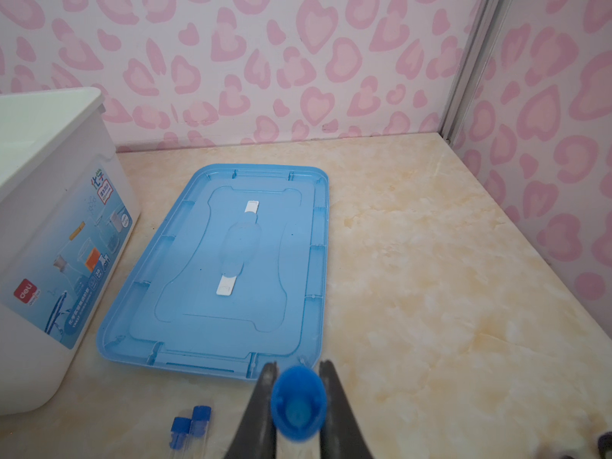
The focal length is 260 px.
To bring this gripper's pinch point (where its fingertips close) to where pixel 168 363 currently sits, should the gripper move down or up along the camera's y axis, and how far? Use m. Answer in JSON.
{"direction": "down", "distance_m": 0.078}

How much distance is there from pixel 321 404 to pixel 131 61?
0.624 meters

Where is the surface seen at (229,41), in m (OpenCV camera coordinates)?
(-0.141, -0.323, 0.467)

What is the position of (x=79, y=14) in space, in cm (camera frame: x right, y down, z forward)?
(-38.6, -34.3, 42.4)

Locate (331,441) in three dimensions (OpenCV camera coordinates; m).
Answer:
(0.006, 0.047, 0.062)

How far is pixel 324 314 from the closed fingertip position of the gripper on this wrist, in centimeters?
21.0

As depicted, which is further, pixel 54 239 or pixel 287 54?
pixel 287 54

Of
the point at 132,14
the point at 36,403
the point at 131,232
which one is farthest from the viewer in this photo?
the point at 132,14

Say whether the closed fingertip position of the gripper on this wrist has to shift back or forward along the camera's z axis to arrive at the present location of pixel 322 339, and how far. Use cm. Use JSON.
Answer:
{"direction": "forward", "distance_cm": 18.4}

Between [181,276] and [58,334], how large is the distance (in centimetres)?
12.3

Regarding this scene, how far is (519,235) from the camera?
14.71 inches

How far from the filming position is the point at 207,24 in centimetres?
44.8

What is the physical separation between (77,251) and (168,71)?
1.250ft

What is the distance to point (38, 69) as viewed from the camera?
0.468 metres

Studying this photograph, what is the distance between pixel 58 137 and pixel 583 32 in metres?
0.621

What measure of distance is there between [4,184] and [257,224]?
10.10 inches

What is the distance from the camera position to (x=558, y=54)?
0.375 meters

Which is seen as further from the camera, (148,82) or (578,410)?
(148,82)

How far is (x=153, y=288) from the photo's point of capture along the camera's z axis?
0.315 metres

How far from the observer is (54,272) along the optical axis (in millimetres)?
237

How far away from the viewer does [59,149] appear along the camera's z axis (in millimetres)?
246

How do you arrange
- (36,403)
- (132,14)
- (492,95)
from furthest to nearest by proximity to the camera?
(492,95) > (132,14) > (36,403)

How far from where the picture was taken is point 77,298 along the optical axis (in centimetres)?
26.6

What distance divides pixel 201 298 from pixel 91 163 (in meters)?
0.199

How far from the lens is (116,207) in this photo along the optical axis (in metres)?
0.341

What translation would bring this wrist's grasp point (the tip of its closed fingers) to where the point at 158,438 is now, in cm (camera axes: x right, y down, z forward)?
(-12.7, 12.3, 12.9)
